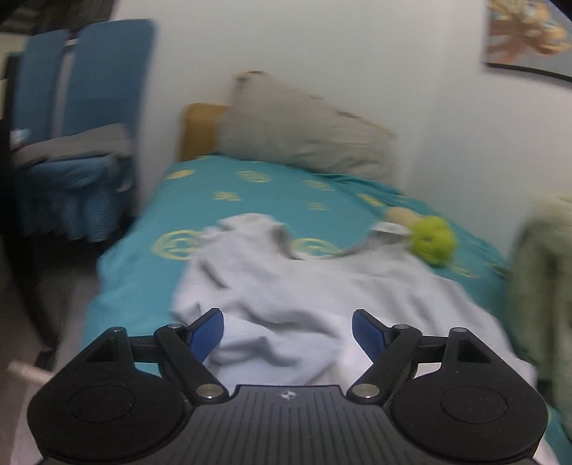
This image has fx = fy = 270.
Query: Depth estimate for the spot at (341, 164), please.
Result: 85.6 cm.
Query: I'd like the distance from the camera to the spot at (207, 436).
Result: 4.3 cm.
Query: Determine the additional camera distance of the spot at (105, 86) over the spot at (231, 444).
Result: 62.3 cm.
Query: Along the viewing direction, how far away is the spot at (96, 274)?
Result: 76.0 cm.
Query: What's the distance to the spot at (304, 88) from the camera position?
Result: 91.5 cm.
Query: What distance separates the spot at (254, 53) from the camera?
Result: 80.0 cm.
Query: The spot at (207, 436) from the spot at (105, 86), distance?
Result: 110.4 cm.
